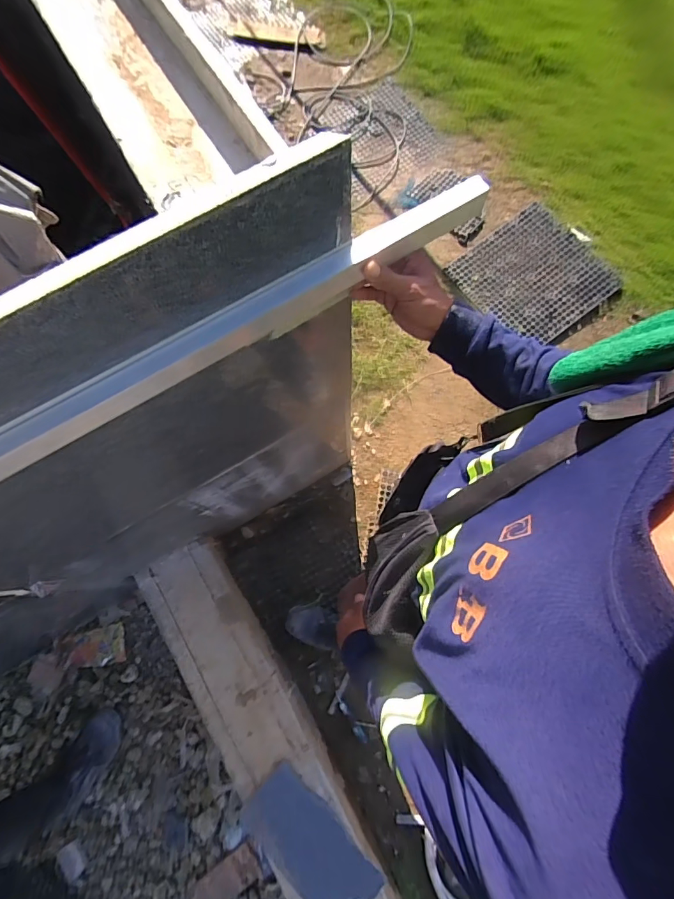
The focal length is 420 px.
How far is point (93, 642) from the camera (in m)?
1.364
